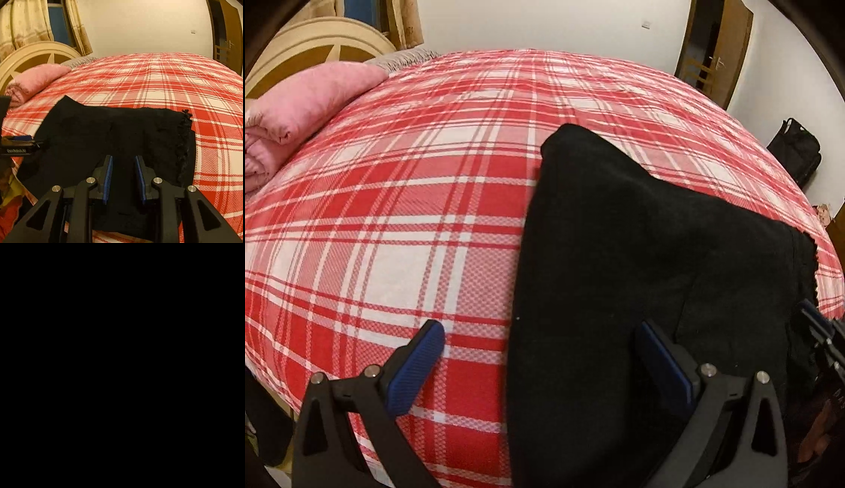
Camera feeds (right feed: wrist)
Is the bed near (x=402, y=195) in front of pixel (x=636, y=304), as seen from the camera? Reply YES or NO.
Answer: NO.
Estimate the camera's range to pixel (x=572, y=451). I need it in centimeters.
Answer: About 7.2 cm.
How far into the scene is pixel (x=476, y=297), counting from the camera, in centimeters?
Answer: About 12.7 cm.
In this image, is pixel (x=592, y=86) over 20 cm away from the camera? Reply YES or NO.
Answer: YES.
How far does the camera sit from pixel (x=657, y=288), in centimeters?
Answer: About 10.7 cm.
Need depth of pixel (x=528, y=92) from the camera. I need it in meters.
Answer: About 0.329 m.
